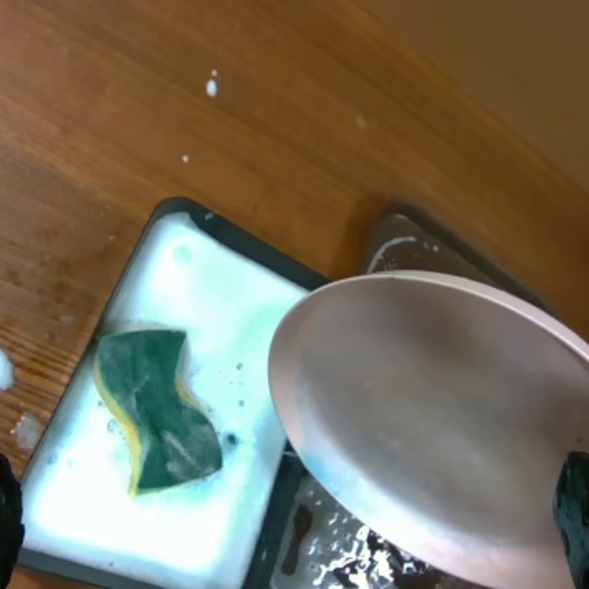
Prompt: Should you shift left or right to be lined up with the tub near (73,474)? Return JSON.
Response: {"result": "left"}

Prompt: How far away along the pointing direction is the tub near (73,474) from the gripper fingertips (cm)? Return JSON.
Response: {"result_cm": 20.3}

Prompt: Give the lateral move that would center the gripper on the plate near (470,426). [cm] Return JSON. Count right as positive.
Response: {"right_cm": 8.4}

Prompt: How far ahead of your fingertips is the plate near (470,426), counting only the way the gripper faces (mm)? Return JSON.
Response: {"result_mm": 122}

